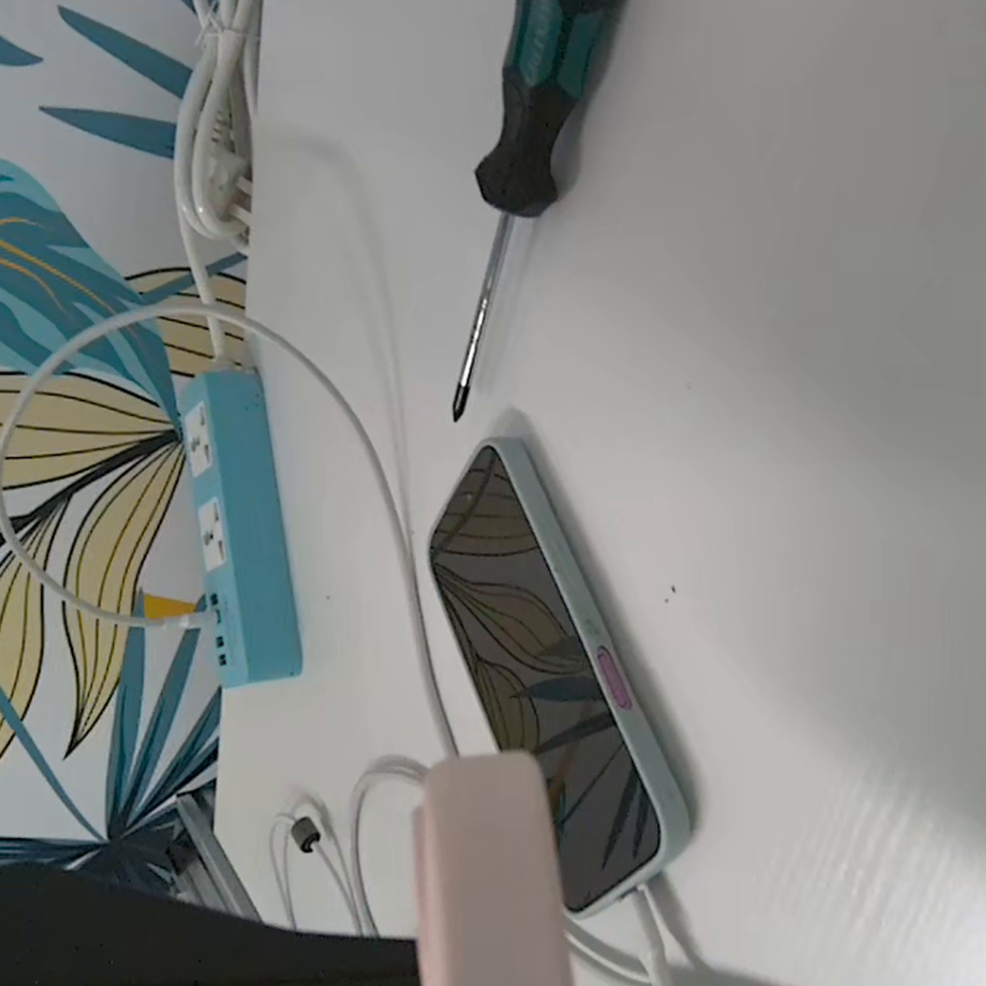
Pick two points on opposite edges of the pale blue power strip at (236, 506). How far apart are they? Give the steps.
Actual span ~ 15.8 cm
Edges: (216, 369), (262, 679)
Span in pixels = sqrt((262 - 216)**2 + (679 - 369)**2) = 313 px
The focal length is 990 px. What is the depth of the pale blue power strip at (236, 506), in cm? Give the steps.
Depth = focal length * actual span / span in pixels = 990 * 15.8 / 313 = 50.0 cm
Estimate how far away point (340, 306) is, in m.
0.461
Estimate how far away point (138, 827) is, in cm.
74.3
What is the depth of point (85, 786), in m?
0.703
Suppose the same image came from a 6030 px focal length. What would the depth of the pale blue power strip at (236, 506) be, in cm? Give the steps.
Depth = focal length * actual span / span in pixels = 6030 * 15.8 / 313 = 304.4 cm
